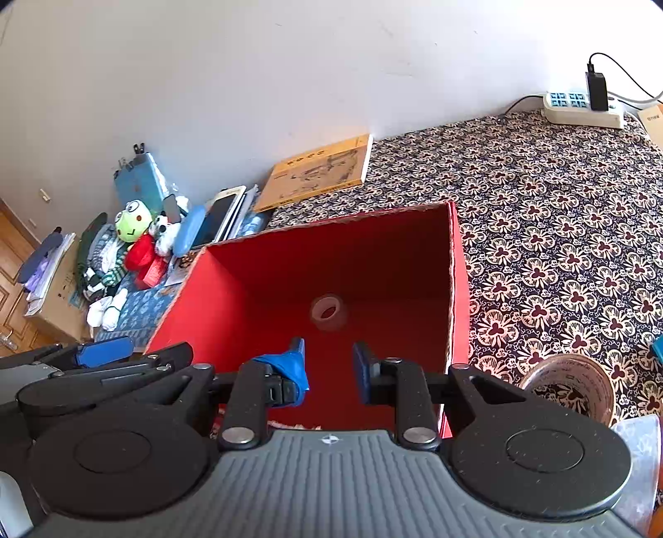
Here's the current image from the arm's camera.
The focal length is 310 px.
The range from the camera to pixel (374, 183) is 525 millimetres.
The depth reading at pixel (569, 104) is 375 millimetres.
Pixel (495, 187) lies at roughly 390 millimetres from the camera.
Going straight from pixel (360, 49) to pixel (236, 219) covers 467 millimetres.
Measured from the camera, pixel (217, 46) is 513 millimetres away.
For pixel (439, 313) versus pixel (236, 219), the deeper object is pixel (236, 219).
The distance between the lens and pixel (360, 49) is 485 millimetres.
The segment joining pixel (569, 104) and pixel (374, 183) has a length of 419 millimetres.
